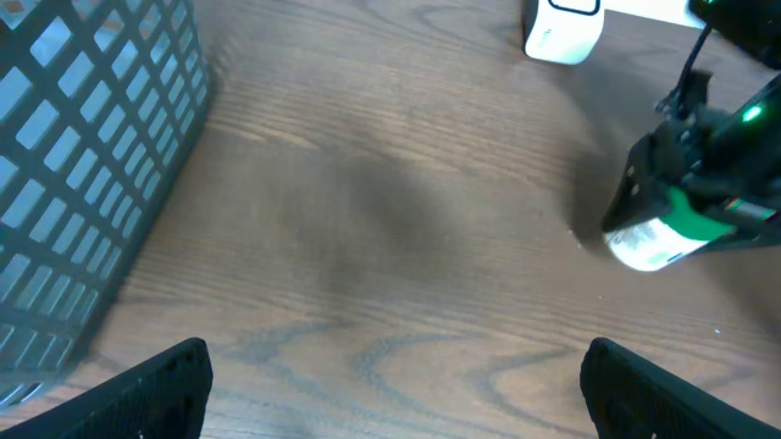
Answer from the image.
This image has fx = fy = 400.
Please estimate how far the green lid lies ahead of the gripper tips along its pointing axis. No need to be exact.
Approx. 19cm.
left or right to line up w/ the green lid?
Right.
